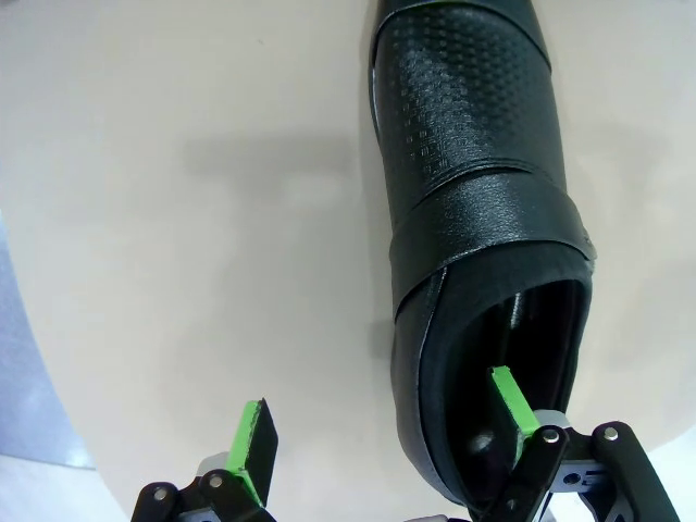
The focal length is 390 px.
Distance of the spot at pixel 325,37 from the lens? About 15.5 cm.
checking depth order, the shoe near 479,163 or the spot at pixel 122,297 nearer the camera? The shoe near 479,163.
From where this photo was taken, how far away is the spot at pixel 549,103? About 13.8 cm.
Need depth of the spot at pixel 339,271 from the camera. About 19.4 cm.
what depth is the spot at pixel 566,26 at About 15.9 cm.
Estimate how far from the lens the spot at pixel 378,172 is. About 17.9 cm.
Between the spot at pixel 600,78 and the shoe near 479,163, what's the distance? About 13.8 cm.
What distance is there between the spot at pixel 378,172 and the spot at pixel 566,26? About 13.6 cm.
